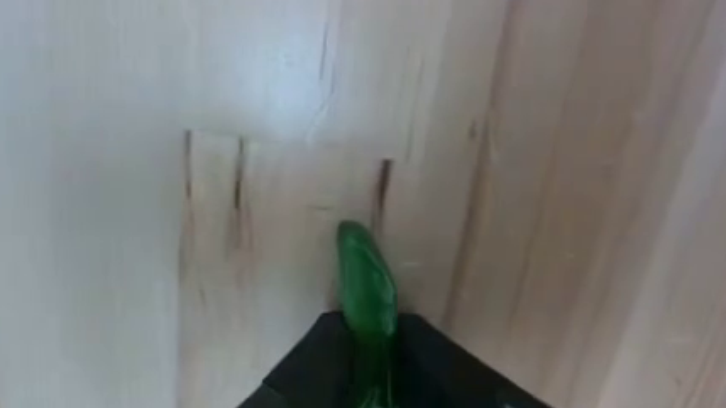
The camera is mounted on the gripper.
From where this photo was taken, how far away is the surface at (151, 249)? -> Roughly 10.3 centimeters from the viewpoint.
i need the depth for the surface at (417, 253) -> 10.0 centimeters, roughly.
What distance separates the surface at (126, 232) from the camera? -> That's 10.2 centimeters.
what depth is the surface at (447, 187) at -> About 9.7 centimeters from the camera.
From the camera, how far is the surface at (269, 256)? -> About 10.2 centimeters from the camera.
